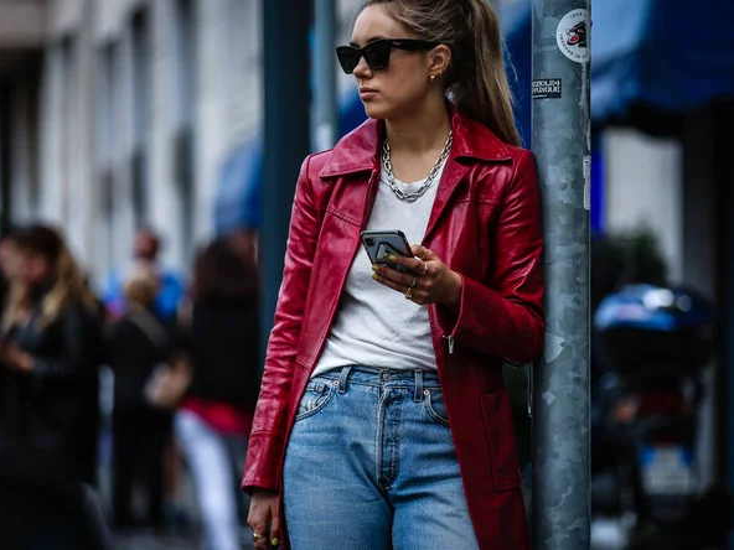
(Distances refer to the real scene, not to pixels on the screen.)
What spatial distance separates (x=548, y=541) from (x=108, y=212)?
147 feet

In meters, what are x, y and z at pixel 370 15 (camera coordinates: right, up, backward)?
(0.01, 0.58, -5.27)

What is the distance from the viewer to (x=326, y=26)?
9.89 meters

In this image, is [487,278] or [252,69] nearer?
[487,278]

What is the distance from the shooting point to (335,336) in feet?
17.3

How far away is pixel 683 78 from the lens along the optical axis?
10132 mm

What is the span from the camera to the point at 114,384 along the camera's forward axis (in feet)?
55.9

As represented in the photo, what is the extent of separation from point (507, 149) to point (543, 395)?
1.84 ft

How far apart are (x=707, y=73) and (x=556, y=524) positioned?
524 cm

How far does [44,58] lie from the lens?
64312 millimetres

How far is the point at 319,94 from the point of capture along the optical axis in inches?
384

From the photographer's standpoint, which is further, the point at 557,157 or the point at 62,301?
the point at 62,301

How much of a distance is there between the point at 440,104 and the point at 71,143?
165ft

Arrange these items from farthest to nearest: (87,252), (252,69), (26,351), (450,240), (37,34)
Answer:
(37,34)
(87,252)
(252,69)
(26,351)
(450,240)

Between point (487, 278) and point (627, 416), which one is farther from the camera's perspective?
point (627, 416)

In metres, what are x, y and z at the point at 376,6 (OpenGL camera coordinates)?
(0.02, 0.60, -5.29)

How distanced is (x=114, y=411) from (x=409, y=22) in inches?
486

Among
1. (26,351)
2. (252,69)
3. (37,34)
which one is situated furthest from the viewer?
(37,34)

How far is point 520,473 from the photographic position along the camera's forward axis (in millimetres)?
5285

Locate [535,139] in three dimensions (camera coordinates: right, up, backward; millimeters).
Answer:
(381, 308, -5379)

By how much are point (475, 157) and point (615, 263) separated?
9424mm

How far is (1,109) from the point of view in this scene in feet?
260

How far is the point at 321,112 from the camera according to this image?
32.1 feet
